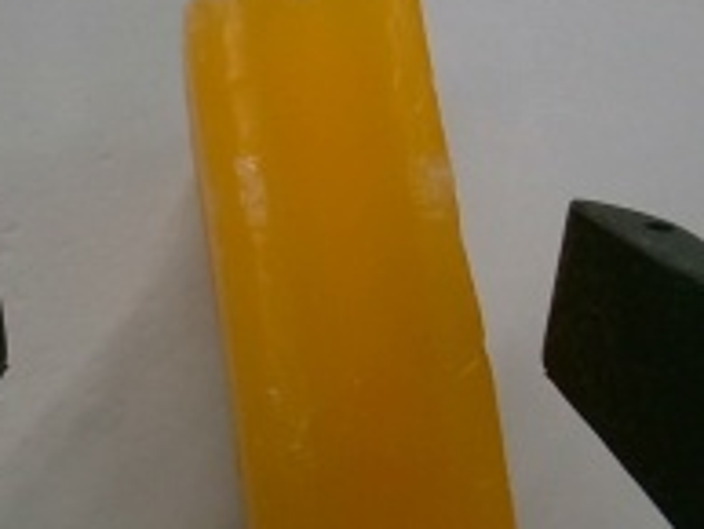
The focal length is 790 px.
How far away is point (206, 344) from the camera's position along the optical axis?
0.153 meters

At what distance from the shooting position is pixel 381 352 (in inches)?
3.61

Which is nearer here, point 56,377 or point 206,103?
point 206,103

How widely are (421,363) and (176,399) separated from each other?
7.2 centimetres

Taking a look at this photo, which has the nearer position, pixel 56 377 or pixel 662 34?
pixel 56 377

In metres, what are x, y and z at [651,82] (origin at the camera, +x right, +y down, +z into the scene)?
(0.063, -0.039, 0.182)

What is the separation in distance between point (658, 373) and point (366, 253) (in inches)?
1.35

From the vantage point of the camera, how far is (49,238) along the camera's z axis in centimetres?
15.0

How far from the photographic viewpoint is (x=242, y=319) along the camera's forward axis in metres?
0.091

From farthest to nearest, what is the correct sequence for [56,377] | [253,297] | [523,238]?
[523,238], [56,377], [253,297]

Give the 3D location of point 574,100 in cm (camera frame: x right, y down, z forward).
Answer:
(4.6, -3.5, 17.8)

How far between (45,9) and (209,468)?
0.101 metres

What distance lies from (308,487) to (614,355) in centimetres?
4.0

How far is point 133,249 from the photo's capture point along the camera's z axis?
15.3 centimetres

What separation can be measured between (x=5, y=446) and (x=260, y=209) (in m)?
0.084

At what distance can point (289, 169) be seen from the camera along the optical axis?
94 mm

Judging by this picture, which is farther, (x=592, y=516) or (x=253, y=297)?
(x=592, y=516)

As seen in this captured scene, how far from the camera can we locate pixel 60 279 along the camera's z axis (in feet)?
0.490

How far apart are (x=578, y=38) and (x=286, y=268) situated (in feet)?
0.380

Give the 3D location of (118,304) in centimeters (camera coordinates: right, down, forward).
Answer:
(-4.6, 0.8, 15.1)

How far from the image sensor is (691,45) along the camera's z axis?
0.609 ft

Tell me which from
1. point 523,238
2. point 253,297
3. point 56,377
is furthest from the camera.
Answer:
point 523,238

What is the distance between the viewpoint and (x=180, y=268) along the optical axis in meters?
0.155
